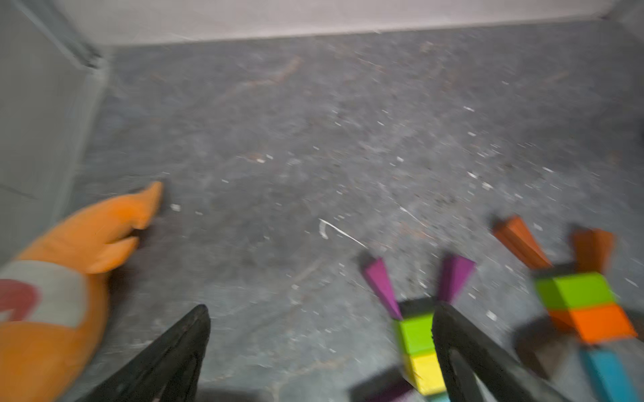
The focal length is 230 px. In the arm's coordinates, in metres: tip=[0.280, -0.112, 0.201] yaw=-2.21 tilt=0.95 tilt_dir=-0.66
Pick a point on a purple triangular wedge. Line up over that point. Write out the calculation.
Purple triangular wedge: pixel (376, 277)
Going straight down, the gripper lands at: (316, 317)
Error right in the picture: about 0.067 m
Error up in the picture: about 0.037 m
Picture right, in the arm's axes = (cos(yaw), sin(yaw)) = (cos(-2.21), sin(-2.21)) = (-0.597, -0.803)
Picture up, in the arm's axes = (-sin(yaw), cos(yaw)) = (0.803, -0.597)
Move = error right * picture right + error up * picture up = 0.067 * (-0.597, -0.803) + 0.037 * (0.803, -0.597) = (-0.010, -0.076) m
Goal = tip + move = (0.280, -0.112) + (-0.010, -0.076) = (0.270, -0.188) m
Distance to move = sqrt((-0.010)^2 + (-0.076)^2) = 0.077 m
Lined up already (within 0.02 m)? 0.077 >= 0.02, so no
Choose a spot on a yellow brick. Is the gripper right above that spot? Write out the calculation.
Yellow brick: pixel (423, 372)
Going straight down, the gripper lands at: (316, 317)
Error right in the picture: about 0.105 m
Error up in the picture: about -0.044 m
Picture right, in the arm's axes = (cos(yaw), sin(yaw)) = (cos(-2.21), sin(-2.21)) = (-0.597, -0.803)
Picture up, in the arm's axes = (-sin(yaw), cos(yaw)) = (0.803, -0.597)
Move = error right * picture right + error up * picture up = 0.105 * (-0.597, -0.803) + (-0.044) * (0.803, -0.597) = (-0.098, -0.058) m
Goal = tip + move = (0.280, -0.112) + (-0.098, -0.058) = (0.182, -0.170) m
Distance to move = sqrt((-0.098)^2 + (-0.058)^2) = 0.114 m
Lined up (within 0.02 m)? 0.114 >= 0.02, so no
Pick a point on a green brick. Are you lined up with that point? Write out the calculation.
Green brick: pixel (578, 290)
Going straight down, the gripper lands at: (316, 317)
Error right in the picture: about 0.297 m
Error up in the picture: about 0.025 m
Picture right, in the arm's axes = (cos(yaw), sin(yaw)) = (cos(-2.21), sin(-2.21)) = (-0.597, -0.803)
Picture up, in the arm's axes = (-sin(yaw), cos(yaw)) = (0.803, -0.597)
Move = error right * picture right + error up * picture up = 0.297 * (-0.597, -0.803) + 0.025 * (0.803, -0.597) = (-0.157, -0.253) m
Goal = tip + move = (0.280, -0.112) + (-0.157, -0.253) = (0.123, -0.365) m
Distance to move = sqrt((-0.157)^2 + (-0.253)^2) = 0.298 m
Lined up (within 0.02 m)? 0.298 >= 0.02, so no
